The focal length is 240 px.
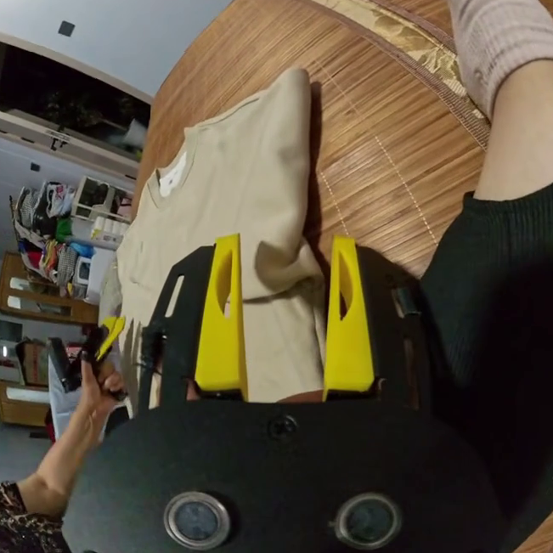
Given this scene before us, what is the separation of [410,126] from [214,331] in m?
0.214

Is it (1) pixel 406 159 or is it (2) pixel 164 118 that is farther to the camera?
(2) pixel 164 118

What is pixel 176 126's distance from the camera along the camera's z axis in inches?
22.23

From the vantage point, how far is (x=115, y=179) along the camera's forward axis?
6.715 feet

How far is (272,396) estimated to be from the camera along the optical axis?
0.219 metres

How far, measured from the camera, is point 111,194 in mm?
2072

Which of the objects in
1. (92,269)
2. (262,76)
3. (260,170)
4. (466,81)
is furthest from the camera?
(92,269)

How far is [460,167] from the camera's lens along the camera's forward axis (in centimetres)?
13.2

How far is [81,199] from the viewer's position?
6.013 ft

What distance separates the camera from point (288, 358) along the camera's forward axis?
0.210 metres

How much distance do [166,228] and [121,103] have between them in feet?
11.083

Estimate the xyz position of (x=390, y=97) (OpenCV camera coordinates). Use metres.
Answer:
(0.109, -0.169, 0.168)

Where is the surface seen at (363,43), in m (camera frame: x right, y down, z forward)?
(0.104, -0.278, 0.185)

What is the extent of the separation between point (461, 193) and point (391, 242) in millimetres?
67

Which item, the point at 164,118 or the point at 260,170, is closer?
the point at 260,170

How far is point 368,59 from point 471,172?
184 mm

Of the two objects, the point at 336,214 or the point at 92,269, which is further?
the point at 92,269

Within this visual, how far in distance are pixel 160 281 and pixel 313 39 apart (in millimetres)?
488

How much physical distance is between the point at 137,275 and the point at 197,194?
286 millimetres

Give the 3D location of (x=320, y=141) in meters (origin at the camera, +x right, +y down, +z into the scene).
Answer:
(0.046, -0.142, 0.221)

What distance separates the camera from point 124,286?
59.0cm

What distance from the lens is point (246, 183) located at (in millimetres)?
263

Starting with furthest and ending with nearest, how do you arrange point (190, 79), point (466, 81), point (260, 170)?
point (190, 79), point (260, 170), point (466, 81)
